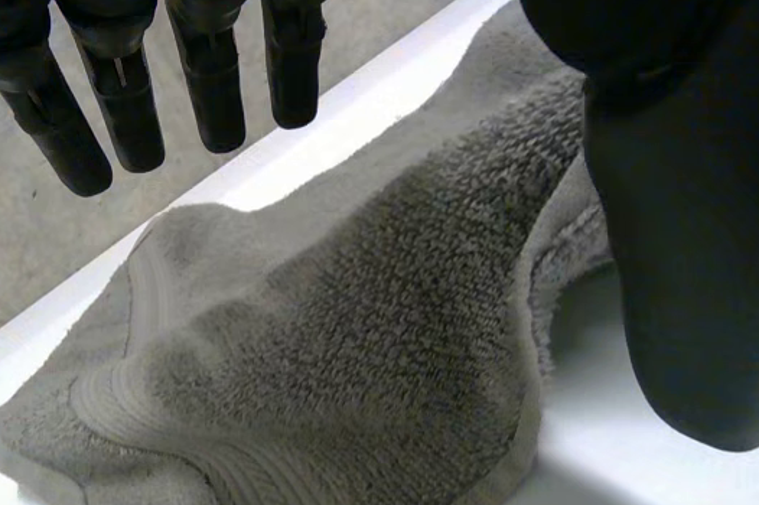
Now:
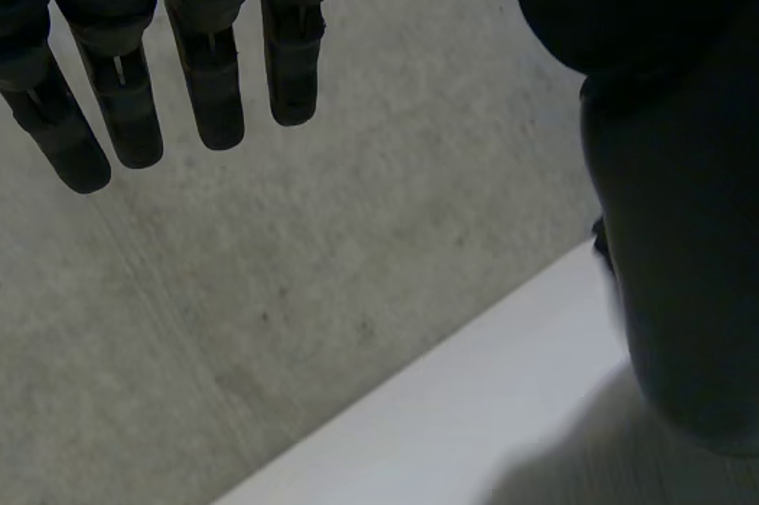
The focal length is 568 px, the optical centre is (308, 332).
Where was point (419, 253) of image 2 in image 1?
out of view
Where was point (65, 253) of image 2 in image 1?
out of view
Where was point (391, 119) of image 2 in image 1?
out of view
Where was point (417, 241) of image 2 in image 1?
out of view
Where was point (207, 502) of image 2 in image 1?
[180, 192]
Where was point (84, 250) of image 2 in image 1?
out of view
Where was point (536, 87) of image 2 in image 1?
out of view
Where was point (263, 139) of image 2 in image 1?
out of view
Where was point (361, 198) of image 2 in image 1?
out of view
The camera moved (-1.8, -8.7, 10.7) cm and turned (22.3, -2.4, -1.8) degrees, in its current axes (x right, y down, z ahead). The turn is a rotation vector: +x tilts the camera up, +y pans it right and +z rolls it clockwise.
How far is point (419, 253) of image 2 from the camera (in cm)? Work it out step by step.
In image 1: out of view, so can't triangulate
Depth by eye ≈ 77.5 cm
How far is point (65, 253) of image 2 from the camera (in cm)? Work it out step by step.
In image 1: out of view, so can't triangulate
Depth by eye ≈ 59.5 cm
